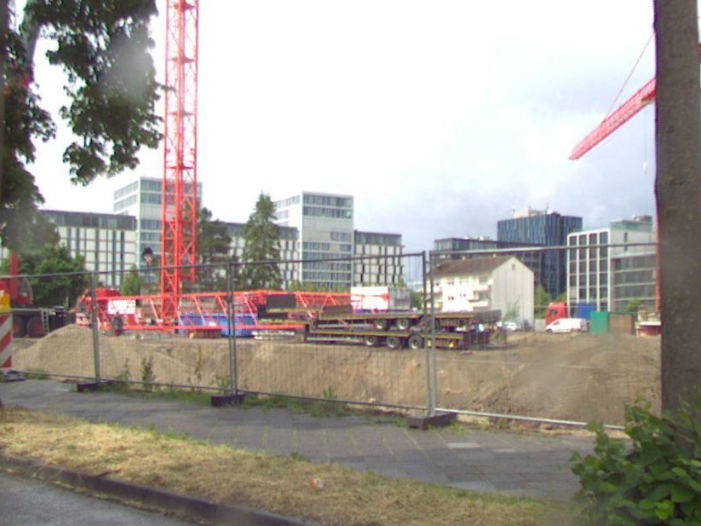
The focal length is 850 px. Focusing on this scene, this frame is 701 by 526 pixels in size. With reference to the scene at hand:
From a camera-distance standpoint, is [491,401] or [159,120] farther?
[491,401]

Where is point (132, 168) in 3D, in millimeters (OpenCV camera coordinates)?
(-3262, -1373, 12669)

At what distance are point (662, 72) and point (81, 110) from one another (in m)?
7.98

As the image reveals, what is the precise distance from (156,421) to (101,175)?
14.4 feet

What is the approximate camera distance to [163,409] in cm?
1149

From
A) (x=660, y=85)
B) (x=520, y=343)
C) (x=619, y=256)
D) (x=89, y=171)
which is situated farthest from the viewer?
(x=520, y=343)

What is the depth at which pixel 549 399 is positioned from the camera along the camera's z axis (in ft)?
105

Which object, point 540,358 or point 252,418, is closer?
point 252,418

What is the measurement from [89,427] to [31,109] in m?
4.60

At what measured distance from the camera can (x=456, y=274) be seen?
9.56 meters

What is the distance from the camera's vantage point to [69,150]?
41.0ft

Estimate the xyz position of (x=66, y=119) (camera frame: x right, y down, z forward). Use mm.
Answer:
(-4343, -2115, 12928)

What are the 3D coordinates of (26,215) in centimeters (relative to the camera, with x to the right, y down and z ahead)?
(-487, -69, 1270)

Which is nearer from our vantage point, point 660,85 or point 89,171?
point 660,85

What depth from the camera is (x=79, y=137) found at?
491 inches

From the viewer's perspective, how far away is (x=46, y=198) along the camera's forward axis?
43.9 ft

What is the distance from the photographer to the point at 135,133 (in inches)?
442

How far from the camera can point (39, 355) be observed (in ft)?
122

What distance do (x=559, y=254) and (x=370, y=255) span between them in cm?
260

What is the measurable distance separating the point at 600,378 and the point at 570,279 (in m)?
24.4

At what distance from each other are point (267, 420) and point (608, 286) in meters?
4.47

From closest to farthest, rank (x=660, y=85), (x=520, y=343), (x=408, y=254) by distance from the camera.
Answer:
(x=660, y=85), (x=408, y=254), (x=520, y=343)

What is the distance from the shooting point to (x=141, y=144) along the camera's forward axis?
497 inches
